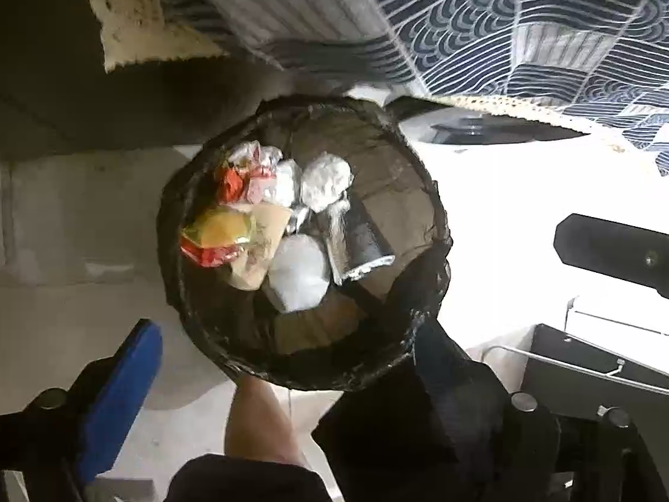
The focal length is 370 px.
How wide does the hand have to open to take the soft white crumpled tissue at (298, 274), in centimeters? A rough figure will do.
6
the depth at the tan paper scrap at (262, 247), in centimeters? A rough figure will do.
34
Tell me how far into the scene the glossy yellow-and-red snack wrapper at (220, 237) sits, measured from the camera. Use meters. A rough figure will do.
0.31
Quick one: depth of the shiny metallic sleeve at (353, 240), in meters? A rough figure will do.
0.37
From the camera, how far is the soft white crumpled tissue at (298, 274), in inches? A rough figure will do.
14
